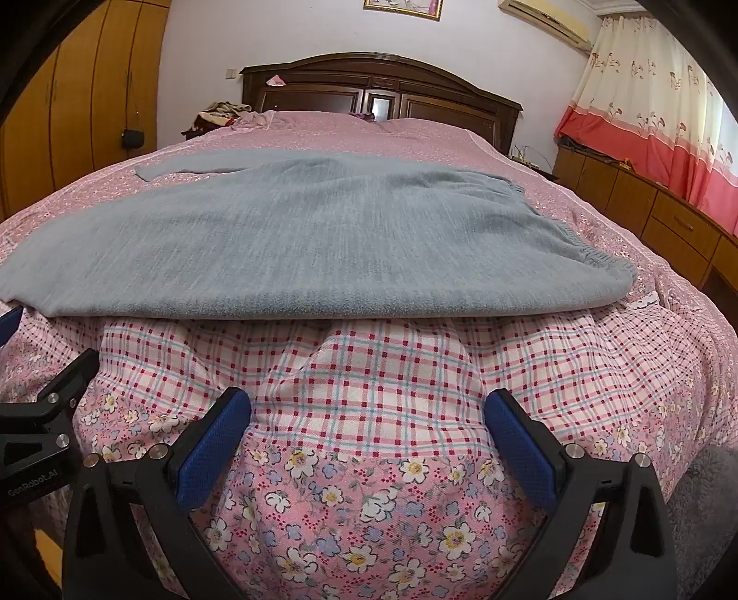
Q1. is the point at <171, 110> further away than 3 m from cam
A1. No.

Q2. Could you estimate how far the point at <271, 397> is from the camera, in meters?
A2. 0.10 m.

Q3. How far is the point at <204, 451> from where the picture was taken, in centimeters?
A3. 6 cm.

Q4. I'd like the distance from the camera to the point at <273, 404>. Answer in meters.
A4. 0.10 m.

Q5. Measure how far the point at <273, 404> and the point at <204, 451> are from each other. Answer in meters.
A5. 0.04 m.

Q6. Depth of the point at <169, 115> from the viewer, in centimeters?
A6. 147 cm.

